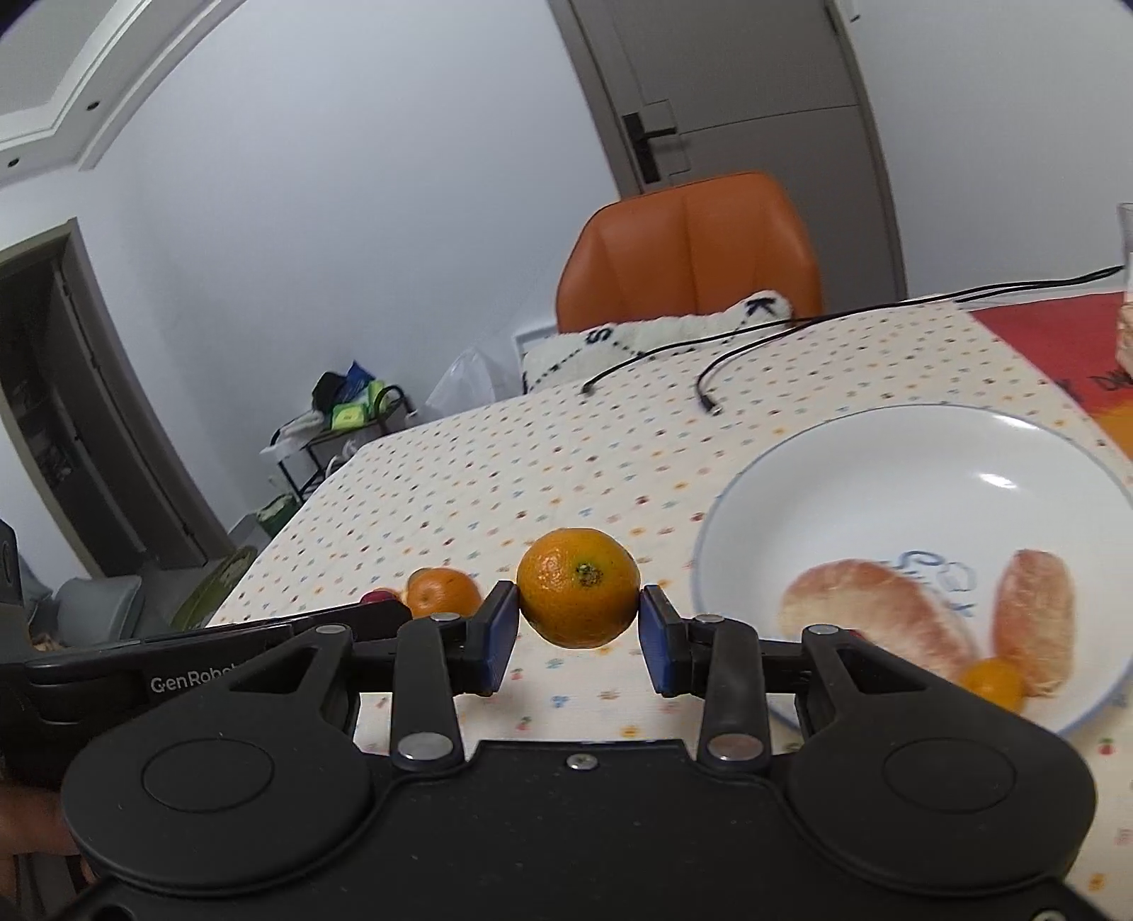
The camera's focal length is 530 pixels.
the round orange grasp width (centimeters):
3
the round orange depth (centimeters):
12
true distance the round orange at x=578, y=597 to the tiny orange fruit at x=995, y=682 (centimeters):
14
